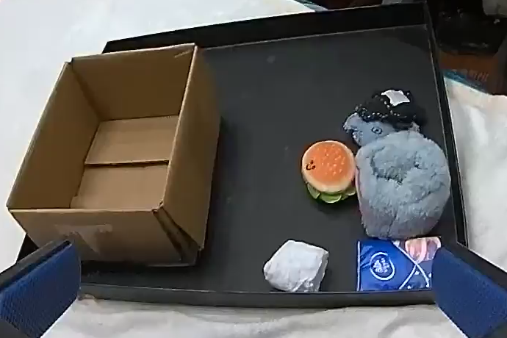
Question: If you listed the objects in the order a Hebrew reader scans a line, which comes last, the fluffy blue-grey plush or the white tissue?
Answer: The white tissue

Question: Is it false that the brown cardboard box at (119, 163) is smaller than the white tissue in real life?
Answer: Yes

Question: When sorting by increasing size, is it an error if the white tissue comes earlier than the fluffy blue-grey plush?
Answer: No

Question: Would light from a torch held at the fluffy blue-grey plush have to travel left or right across the picture to reach the white tissue?
Answer: Left

